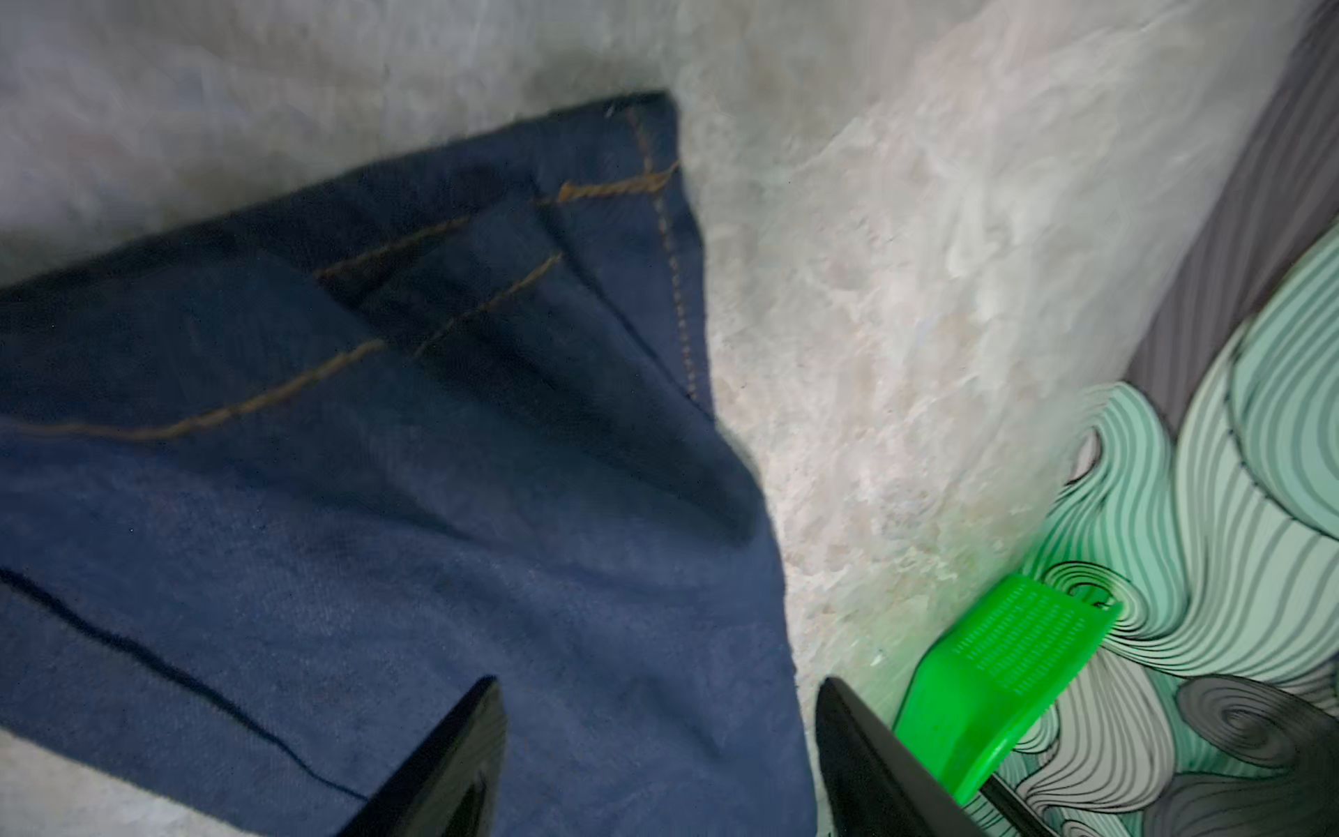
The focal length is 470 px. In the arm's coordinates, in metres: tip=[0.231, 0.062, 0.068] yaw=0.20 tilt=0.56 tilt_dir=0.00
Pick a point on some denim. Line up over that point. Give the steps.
Denim: at (388, 323)
Going straight down, the gripper lands at: (541, 507)
Offset right in the image ≈ -0.026 m
Offset up in the image ≈ 0.060 m
Image right, in the arm's axes = (cos(yaw), sin(yaw)) = (cos(0.20), sin(0.20)) = (0.980, 0.199)
Image up, in the arm's axes = (-sin(yaw), cos(yaw)) = (-0.199, 0.980)
Move = offset right · image right + offset up · image up = -0.026 · (0.980, 0.199) + 0.060 · (-0.199, 0.980) = (-0.037, 0.054) m
Goal = tip + move = (0.231, 0.062) + (-0.037, 0.054) = (0.194, 0.116) m
Length of the move = √((-0.037)² + 0.054²) = 0.065 m
Lined up to begin with (within 0.02 m)? 0.065 ≥ 0.02, so no
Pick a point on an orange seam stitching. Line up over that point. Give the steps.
Orange seam stitching: at (537, 274)
Going straight down, the gripper lands at: (541, 507)
Offset right in the image ≈ 0.005 m
Offset up in the image ≈ 0.065 m
Image right, in the arm's axes = (cos(yaw), sin(yaw)) = (cos(0.20), sin(0.20)) = (0.980, 0.199)
Image up, in the arm's axes = (-sin(yaw), cos(yaw)) = (-0.199, 0.980)
Move = offset right · image right + offset up · image up = 0.005 · (0.980, 0.199) + 0.065 · (-0.199, 0.980) = (-0.008, 0.065) m
Goal = tip + move = (0.231, 0.062) + (-0.008, 0.065) = (0.223, 0.127) m
Length of the move = √((-0.008)² + 0.065²) = 0.065 m
Lined up to begin with (within 0.02 m)? 0.065 ≥ 0.02, so no
